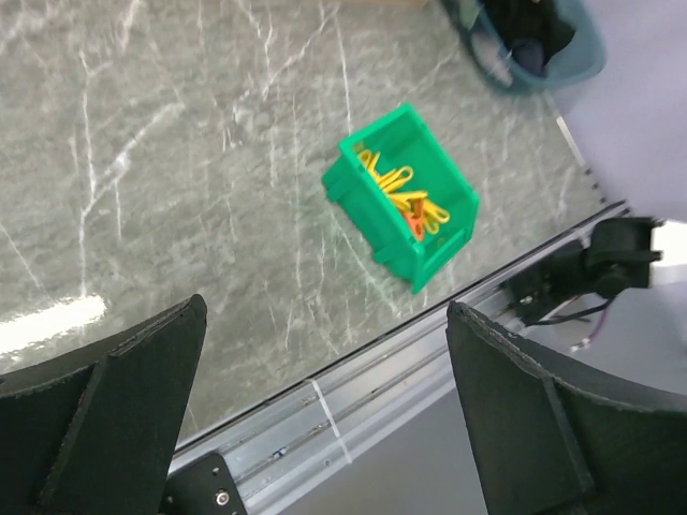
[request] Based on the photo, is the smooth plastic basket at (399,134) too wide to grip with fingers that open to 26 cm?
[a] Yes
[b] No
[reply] b
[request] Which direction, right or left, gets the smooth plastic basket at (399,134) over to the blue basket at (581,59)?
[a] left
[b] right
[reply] b
